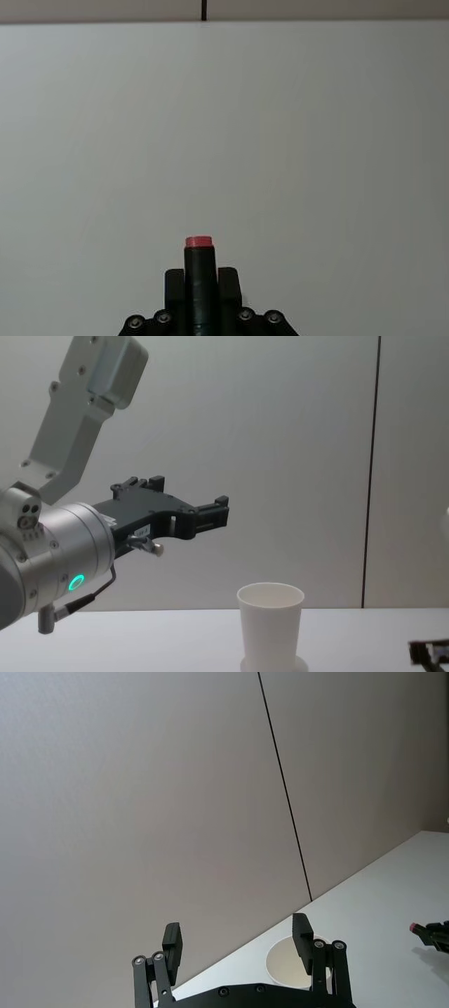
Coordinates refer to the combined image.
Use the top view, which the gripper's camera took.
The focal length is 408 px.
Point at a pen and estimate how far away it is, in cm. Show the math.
Position in the image: (200, 295)
Edge pixels: (186, 301), (218, 299)
Span in the image = sqrt((218 - 186)**2 + (301 - 299)**2) = 32 px
Actual span ~ 1.2 cm
Depth = focal length * actual span / span in the image = 408 * 1.2 / 32 = 15.3 cm
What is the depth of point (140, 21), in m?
0.413
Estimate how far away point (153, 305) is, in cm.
25.6
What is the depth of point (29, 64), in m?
0.353
